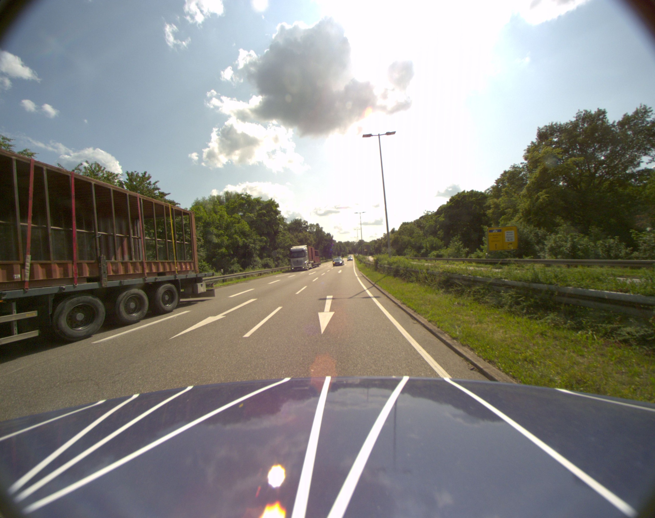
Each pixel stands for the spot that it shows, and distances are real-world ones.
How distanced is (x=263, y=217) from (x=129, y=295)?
36.6m

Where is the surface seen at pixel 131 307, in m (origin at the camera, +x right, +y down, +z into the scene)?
(-5.72, 1.33, 6.66)

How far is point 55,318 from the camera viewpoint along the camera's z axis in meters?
4.79

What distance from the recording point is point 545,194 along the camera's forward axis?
2298cm

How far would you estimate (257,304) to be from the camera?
920 centimetres

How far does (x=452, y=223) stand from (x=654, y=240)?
45.6m

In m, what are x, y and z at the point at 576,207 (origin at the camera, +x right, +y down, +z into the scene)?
(25.82, -5.66, 23.97)

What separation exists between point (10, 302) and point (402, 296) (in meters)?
9.41

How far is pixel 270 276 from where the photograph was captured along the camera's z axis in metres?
27.5

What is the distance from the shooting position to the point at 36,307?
462 cm

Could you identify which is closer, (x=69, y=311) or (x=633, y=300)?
(x=633, y=300)

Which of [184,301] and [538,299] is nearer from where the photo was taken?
[538,299]

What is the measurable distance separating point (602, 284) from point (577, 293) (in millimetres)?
560

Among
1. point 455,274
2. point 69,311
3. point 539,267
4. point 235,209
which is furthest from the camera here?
point 235,209

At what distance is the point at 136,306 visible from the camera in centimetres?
671

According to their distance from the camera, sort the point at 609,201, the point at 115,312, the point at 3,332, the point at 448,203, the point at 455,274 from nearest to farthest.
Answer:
the point at 3,332
the point at 115,312
the point at 455,274
the point at 609,201
the point at 448,203

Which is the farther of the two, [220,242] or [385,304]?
[220,242]

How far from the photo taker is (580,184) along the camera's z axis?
2913 centimetres

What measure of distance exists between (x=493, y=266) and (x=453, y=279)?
17.3 m

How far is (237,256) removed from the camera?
32000mm

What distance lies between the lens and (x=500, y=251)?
22.0 m

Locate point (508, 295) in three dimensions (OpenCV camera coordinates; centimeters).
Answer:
(407, 77, 521)

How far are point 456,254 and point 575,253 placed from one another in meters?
22.9
